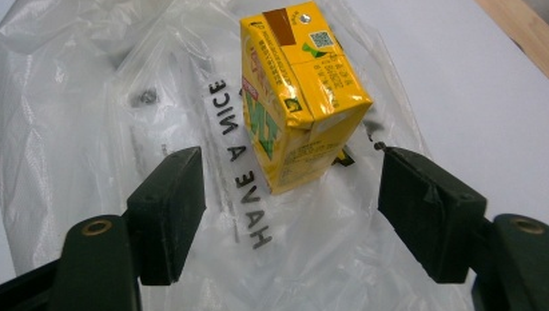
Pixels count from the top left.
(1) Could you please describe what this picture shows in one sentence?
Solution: A yellow drink carton stands on a crumpled translucent plastic bag with dark lettering, between two black gripper fingers, on a pale surface.
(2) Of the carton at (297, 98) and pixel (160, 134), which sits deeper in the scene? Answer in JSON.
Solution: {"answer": "pixel (160, 134)"}
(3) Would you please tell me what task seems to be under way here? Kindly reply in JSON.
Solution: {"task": "apparently picking up or placing a yellow carton on a plastic bag with a gripper"}
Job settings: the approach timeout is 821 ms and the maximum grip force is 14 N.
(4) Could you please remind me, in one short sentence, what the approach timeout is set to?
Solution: The approach timeout is set to 821 ms.
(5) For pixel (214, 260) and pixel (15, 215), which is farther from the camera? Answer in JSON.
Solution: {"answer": "pixel (214, 260)"}
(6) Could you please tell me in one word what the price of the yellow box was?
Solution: Unknown
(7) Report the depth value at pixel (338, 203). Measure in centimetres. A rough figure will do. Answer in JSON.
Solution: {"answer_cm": 21}
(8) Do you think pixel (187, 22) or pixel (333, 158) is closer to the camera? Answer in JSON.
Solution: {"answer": "pixel (333, 158)"}
